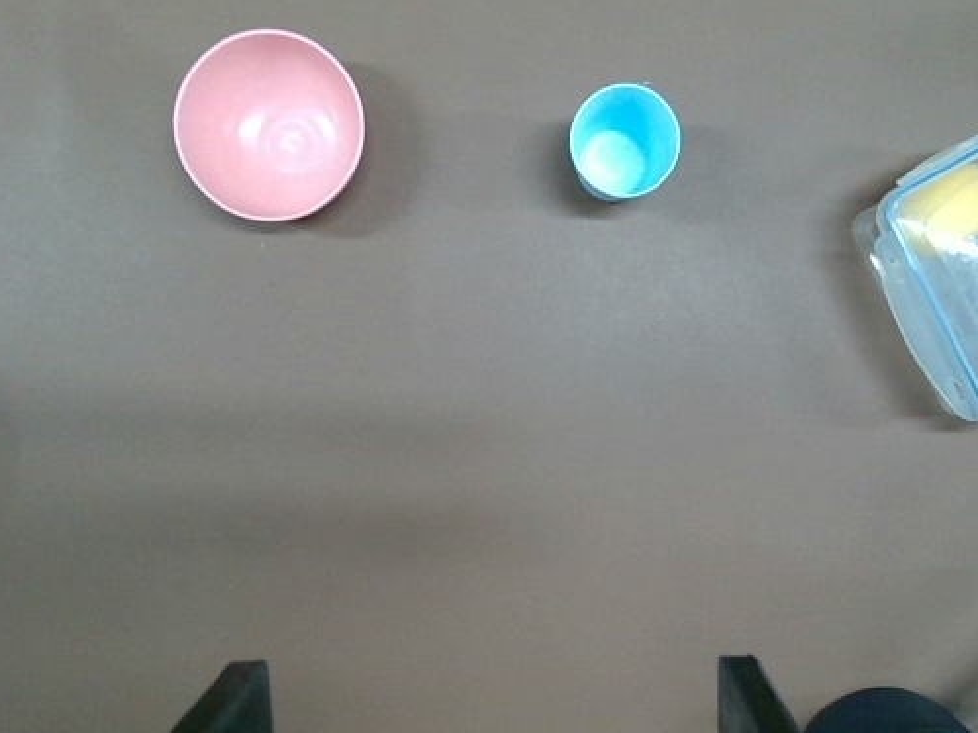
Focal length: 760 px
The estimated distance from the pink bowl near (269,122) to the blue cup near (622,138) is 11 inches.
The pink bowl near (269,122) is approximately 5 inches in width.
